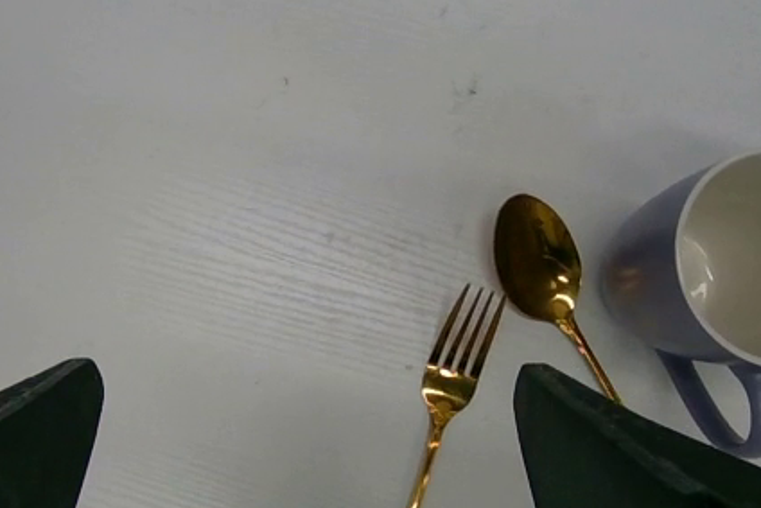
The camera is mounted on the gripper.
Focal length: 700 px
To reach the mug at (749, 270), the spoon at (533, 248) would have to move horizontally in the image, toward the right.
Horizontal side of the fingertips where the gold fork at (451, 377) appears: right
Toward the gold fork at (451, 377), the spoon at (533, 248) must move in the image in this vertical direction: down.
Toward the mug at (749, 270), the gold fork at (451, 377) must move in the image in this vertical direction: up.
